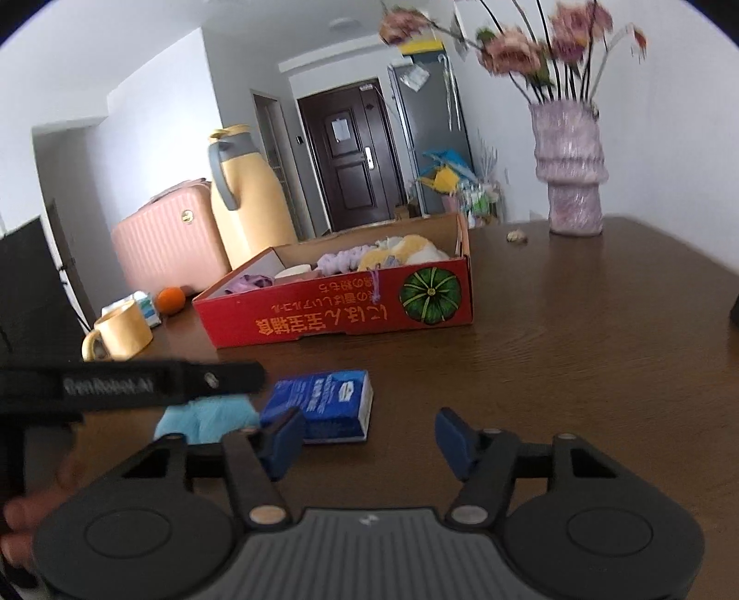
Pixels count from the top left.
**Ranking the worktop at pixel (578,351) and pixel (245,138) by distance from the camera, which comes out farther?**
pixel (245,138)

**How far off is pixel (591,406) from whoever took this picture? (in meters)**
0.192 m

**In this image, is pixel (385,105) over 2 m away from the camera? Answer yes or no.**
yes

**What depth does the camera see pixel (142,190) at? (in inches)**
101.8 in

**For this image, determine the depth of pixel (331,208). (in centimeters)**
466.3 cm

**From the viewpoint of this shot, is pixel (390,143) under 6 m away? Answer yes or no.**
yes

